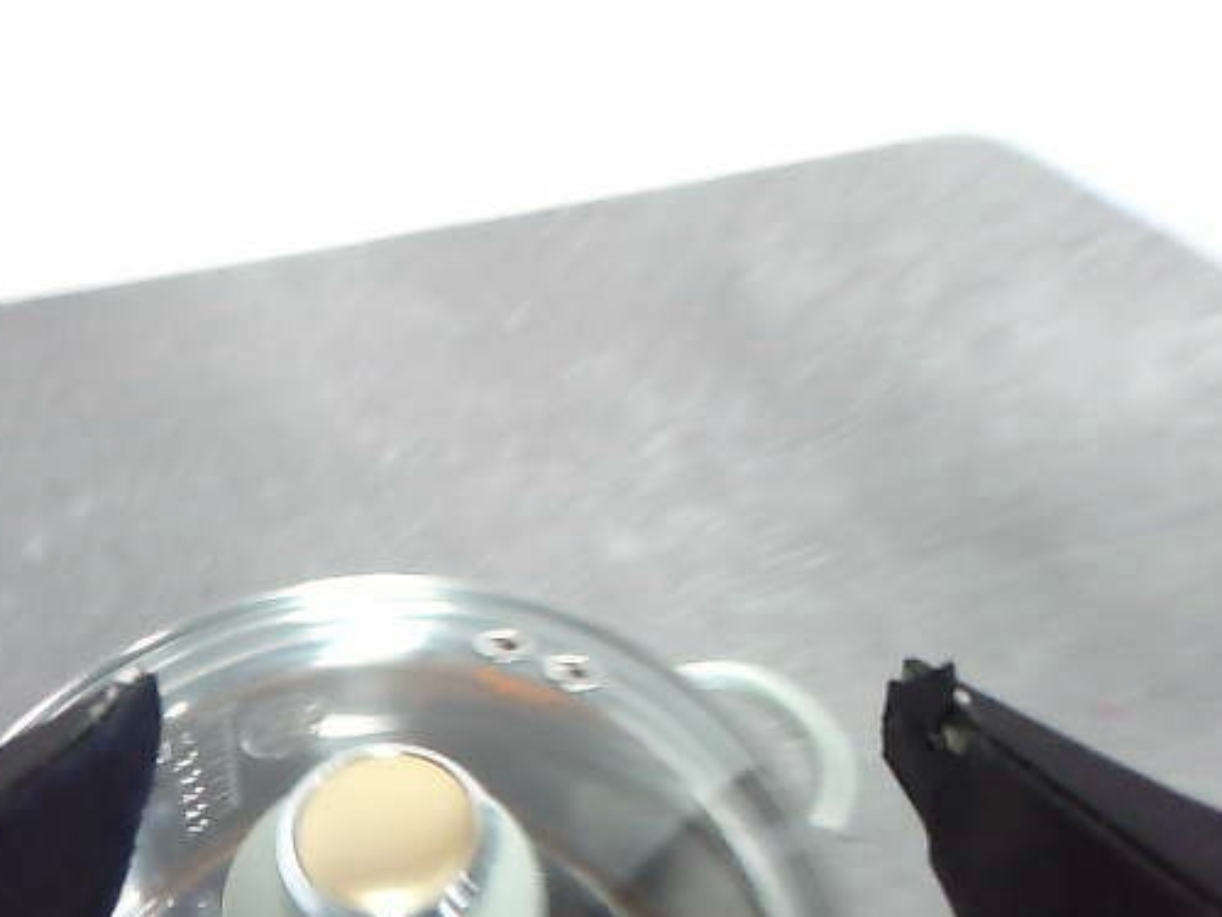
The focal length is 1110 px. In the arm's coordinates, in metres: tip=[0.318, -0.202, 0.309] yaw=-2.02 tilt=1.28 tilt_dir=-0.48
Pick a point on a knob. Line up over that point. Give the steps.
Knob: pixel (382, 898)
Spot straight below the gripper: below the image
Offset right in the image ≈ -0.021 m
Offset up in the image ≈ 0.036 m
Image right, in the arm's axes = (cos(yaw), sin(yaw)) = (cos(-2.02), sin(-2.02)) = (-0.434, -0.901)
Image up, in the arm's axes = (-sin(yaw), cos(yaw)) = (0.901, -0.434)
Move = offset right * image right + offset up * image up = -0.021 * (-0.434, -0.901) + 0.036 * (0.901, -0.434) = (0.042, 0.003) m
New position = tip + move = (0.318, -0.202) + (0.042, 0.003) = (0.360, -0.199) m
Distance to move = sqrt(0.042^2 + 0.003^2) = 0.042 m
Lined up before moving (within 0.02 m)? 0.042 >= 0.02, so no
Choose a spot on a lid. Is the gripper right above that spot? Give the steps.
Lid: pixel (585, 844)
Spot straight below the gripper: below the image
Offset right in the image ≈ 0.038 m
Offset up in the image ≈ 0.127 m
Image right, in the arm's axes = (cos(yaw), sin(yaw)) = (cos(-2.02), sin(-2.02)) = (-0.434, -0.901)
Image up, in the arm's axes = (-sin(yaw), cos(yaw)) = (0.901, -0.434)
Move = offset right * image right + offset up * image up = 0.038 * (-0.434, -0.901) + 0.127 * (0.901, -0.434) = (0.098, -0.089) m
New position = tip + move = (0.318, -0.202) + (0.098, -0.089) = (0.416, -0.291) m
Distance to move = sqrt(0.098^2 + (-0.089)^2) = 0.132 m
Lined up (within 0.02 m)? 0.132 >= 0.02, so no
